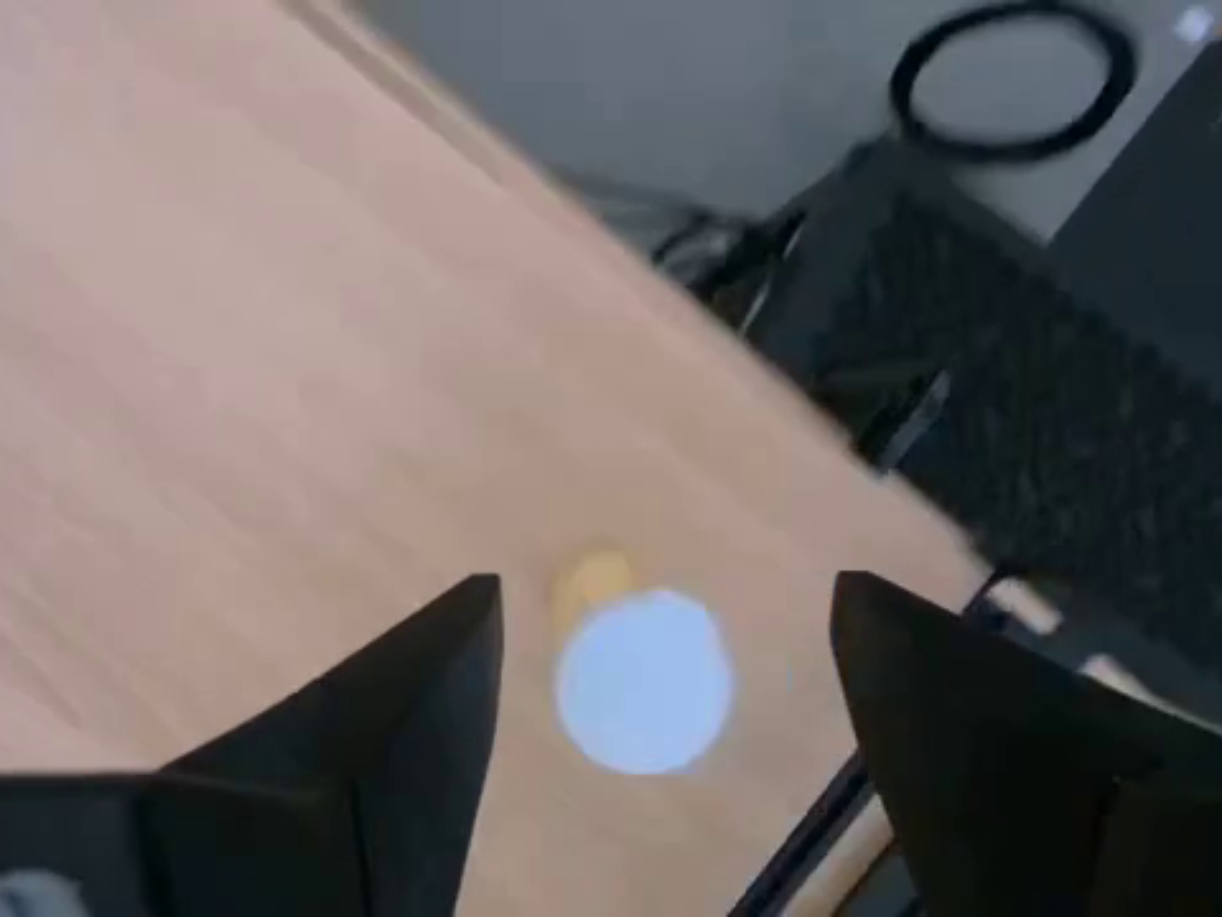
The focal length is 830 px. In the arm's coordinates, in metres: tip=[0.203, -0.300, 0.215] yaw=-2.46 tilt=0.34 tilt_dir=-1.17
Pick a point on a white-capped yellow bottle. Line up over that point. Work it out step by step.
White-capped yellow bottle: at (642, 676)
Where the gripper would land: (646, 581)
Offset right in the picture ≈ -0.001 m
Offset up in the picture ≈ -0.014 m
Picture right, in the arm's axes = (cos(yaw), sin(yaw)) = (cos(-2.46), sin(-2.46)) = (-0.777, -0.630)
Picture up, in the arm's axes = (-sin(yaw), cos(yaw)) = (0.630, -0.777)
Move = offset right × picture right + offset up × picture up = -0.001 × (-0.777, -0.630) + (-0.014) × (0.630, -0.777) = (-0.008, 0.012) m
Goal = tip + move = (0.203, -0.300) + (-0.008, 0.012) = (0.195, -0.288) m
Length of the move = √((-0.008)² + 0.012²) = 0.014 m
Lined up before moving (within 0.02 m)? 0.014 < 0.02, so yes
